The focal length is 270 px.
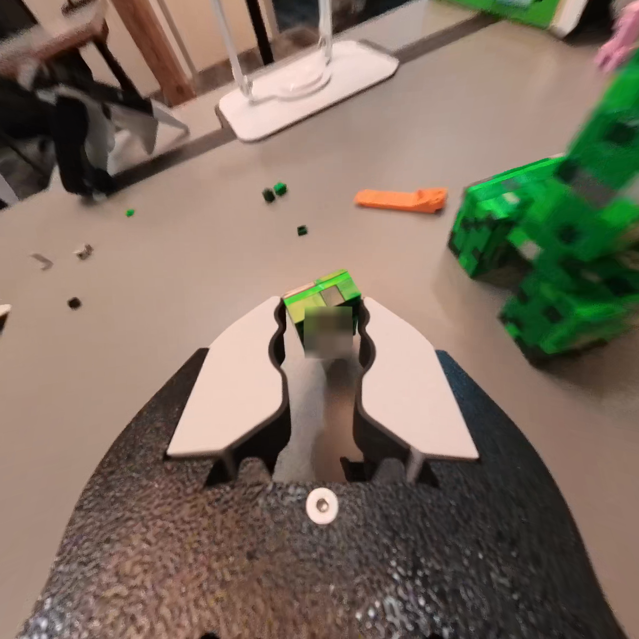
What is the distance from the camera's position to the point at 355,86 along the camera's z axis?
34.0 centimetres

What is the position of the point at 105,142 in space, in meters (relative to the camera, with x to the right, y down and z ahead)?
(-0.275, -0.227, 0.345)

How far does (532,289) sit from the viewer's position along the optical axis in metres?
0.128

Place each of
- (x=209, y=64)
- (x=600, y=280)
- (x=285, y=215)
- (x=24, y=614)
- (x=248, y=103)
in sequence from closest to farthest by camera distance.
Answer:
(x=600, y=280), (x=24, y=614), (x=285, y=215), (x=248, y=103), (x=209, y=64)

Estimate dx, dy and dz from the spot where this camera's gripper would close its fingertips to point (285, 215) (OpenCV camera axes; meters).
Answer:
(-0.033, -0.089, 0.108)

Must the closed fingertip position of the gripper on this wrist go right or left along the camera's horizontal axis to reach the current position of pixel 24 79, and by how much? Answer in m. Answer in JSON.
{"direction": "left", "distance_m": 0.300}

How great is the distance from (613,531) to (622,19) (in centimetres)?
40.0

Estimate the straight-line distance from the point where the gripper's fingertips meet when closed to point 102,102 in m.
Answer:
0.386

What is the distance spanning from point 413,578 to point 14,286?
0.432m

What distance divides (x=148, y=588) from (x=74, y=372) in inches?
9.42

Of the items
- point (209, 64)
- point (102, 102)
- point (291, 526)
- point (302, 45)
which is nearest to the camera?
point (291, 526)

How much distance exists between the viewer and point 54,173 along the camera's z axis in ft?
1.366

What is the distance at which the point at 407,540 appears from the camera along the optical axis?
1.78 inches

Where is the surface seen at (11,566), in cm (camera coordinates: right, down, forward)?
(-17.3, 13.9, 15.0)

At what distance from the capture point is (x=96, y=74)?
96.20 inches

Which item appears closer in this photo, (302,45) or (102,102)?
(102,102)

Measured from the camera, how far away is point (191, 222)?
27.8 centimetres

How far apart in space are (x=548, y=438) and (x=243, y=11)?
3996 mm

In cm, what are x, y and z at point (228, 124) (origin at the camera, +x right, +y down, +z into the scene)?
(-12.6, -27.0, 37.2)

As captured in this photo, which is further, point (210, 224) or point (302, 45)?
point (302, 45)

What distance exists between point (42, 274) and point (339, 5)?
3.869 metres

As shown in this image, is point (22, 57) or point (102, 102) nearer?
point (102, 102)

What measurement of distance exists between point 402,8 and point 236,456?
68.9 centimetres

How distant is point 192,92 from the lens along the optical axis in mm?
1874

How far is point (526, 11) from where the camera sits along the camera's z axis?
320mm

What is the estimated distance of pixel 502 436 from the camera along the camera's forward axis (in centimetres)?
6.6

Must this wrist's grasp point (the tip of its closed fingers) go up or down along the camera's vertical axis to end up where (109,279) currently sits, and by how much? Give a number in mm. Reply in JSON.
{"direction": "up", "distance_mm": 30}
